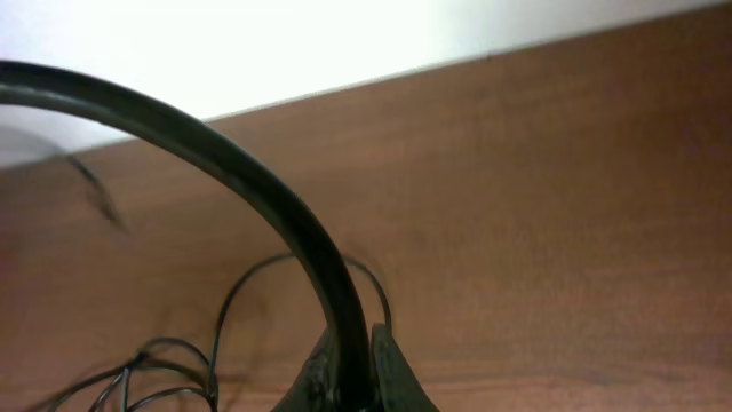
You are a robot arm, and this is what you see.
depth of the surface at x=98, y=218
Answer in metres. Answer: 0.572 metres
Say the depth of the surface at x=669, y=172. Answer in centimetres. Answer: 38.4 centimetres
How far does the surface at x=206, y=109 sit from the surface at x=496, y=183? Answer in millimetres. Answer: 460 millimetres
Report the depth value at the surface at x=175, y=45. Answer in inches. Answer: 19.4 inches
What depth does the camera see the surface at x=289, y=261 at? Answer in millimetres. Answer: 448 millimetres
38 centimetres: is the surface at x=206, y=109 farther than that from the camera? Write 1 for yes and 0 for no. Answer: 1
